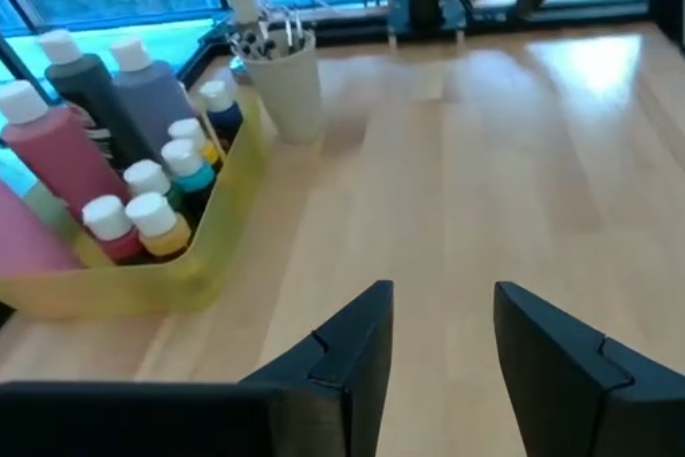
open gripper how much for the small yellow bottle at x=161, y=224? Reply in plain English.
Something like 1.2 in.

What's the z-distance of the small yellow bottle at x=161, y=224 from the camera? Reply in plain English.
Close to 12.3 in.

